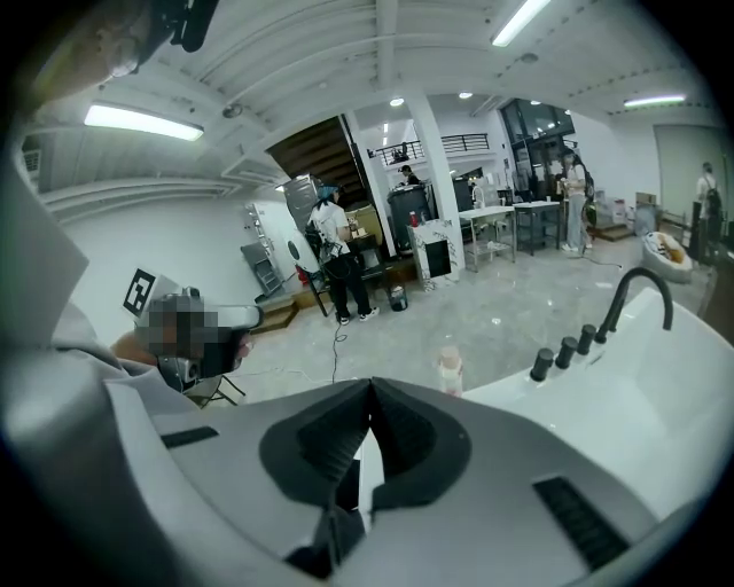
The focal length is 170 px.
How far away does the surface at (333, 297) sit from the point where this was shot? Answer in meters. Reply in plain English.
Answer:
Around 2.0 metres.
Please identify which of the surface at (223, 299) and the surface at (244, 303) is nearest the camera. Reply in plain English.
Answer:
The surface at (223, 299) is closer to the camera.
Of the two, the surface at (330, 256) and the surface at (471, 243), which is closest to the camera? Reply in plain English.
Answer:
It looks like the surface at (330, 256) is nearer.
